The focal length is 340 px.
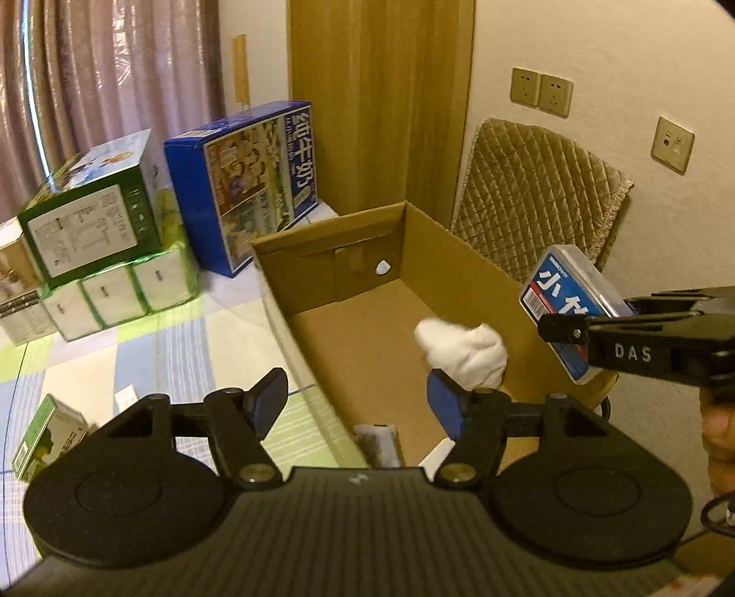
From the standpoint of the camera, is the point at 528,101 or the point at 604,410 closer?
the point at 604,410

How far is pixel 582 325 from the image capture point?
0.16 metres

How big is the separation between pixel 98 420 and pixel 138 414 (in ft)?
1.22

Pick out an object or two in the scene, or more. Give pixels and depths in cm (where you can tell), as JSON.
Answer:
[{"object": "clear plastic case", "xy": [569, 307]}, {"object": "small green box", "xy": [46, 436]}, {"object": "open cardboard box", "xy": [459, 271], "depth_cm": 38.7}, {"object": "blue milk carton", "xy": [248, 183], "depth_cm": 49.5}, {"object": "crumpled white cloth", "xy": [464, 351], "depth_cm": 34.7}]

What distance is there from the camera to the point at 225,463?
0.06 m

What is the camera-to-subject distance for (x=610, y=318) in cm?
14.1

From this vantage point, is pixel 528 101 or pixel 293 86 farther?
pixel 528 101

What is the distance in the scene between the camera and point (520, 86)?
0.65 metres

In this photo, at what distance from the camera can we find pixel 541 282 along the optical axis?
0.685 feet

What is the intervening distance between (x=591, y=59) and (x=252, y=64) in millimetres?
822

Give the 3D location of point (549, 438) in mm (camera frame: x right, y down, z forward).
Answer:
(45, 35, 67)

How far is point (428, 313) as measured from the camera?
46.8cm

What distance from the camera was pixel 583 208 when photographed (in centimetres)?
58.1

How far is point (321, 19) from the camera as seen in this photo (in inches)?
20.26

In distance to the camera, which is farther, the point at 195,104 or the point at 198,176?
the point at 195,104

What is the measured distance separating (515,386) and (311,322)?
0.27 m

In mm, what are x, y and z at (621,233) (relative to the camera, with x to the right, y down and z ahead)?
(567, -125, 571)

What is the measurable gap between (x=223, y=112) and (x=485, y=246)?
3.738 feet
